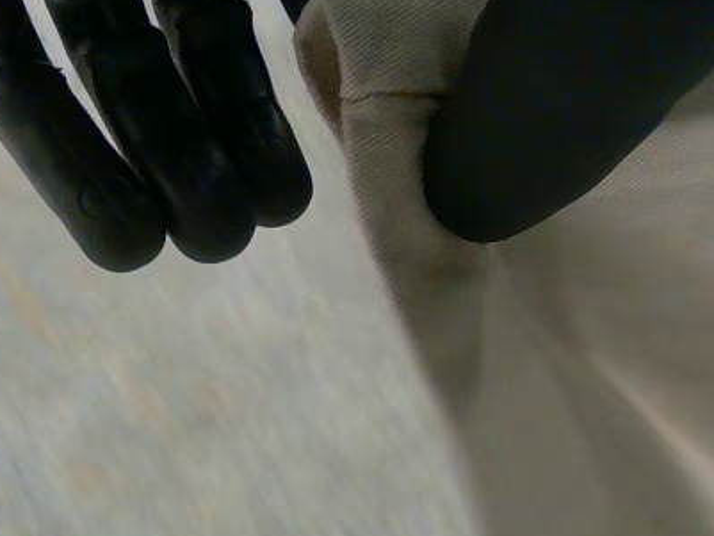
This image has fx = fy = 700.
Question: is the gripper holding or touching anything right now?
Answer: yeah, its thumb looks to be pressing on the beige material near a folded edge.

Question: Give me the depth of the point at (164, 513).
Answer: Around 69.4 cm

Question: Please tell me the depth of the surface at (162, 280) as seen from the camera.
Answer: Around 71.0 cm

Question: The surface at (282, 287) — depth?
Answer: Around 73.5 cm

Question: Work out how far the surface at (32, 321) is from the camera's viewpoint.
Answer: Around 67.8 cm

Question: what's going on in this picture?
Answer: a black robotic hand is up close against some beige fabric, with a blurry, mottled pale grey surface behind it.

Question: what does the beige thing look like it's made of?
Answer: it looks like woven cloth with a twill-like texture.

